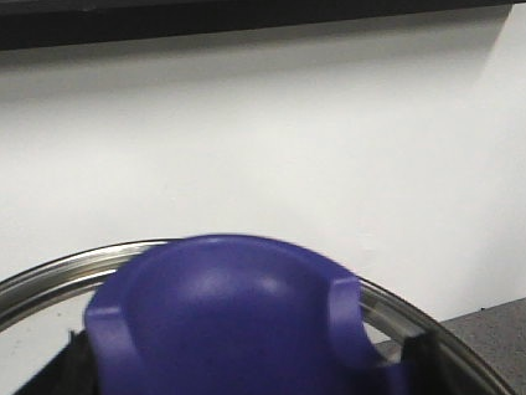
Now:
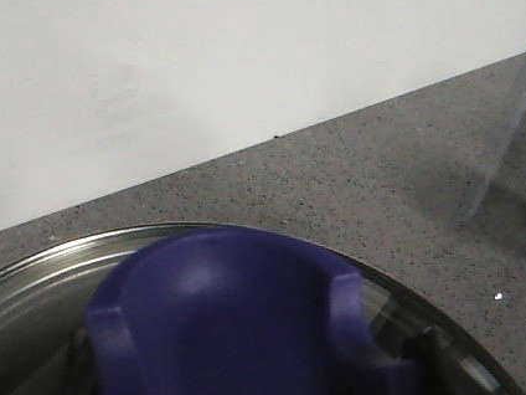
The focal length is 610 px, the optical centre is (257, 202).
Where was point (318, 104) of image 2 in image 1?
[520, 282]
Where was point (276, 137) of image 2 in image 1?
[482, 309]
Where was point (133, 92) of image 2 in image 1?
[370, 271]
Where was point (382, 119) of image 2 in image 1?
out of view
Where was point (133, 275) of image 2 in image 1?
on the gripper
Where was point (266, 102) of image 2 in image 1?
[474, 279]
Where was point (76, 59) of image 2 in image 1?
[335, 247]
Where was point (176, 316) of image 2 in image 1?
moved
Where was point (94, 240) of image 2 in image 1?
hidden
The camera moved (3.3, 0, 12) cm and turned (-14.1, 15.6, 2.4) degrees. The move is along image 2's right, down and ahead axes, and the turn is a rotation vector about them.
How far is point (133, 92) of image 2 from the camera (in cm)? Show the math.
Match in image 1: (370, 271)
Lens distortion: small
Without the rotation = (370, 271) rotated by (14.1, -15.6, -2.4) degrees = (201, 118)
Parallax in x = 201 - 133 = 68 px
Pixels from centre = 201 - 257 = -56 px
Depth = (focal length * move right - pixels from centre * move ahead) / parallax = (610 * 3.3 - (-56) * 12) / 68 = (2013 - (-672)) / 68 = 2685 / 68 = 39.5 cm
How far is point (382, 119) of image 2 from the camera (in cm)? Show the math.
Match in image 1: out of view, so can't triangulate
Depth by eye ≈ 54.4 cm
